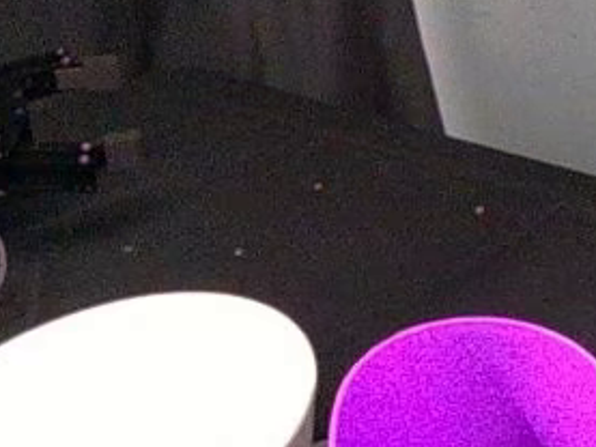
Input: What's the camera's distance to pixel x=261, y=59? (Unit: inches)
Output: 39.9 in
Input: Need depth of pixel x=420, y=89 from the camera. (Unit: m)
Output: 0.957 m
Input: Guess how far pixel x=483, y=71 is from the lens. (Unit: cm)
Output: 99.5 cm
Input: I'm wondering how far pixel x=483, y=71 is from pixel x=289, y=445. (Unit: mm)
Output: 826 mm
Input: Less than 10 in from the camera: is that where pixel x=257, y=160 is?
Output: no
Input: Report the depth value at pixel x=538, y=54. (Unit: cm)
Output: 90.6 cm
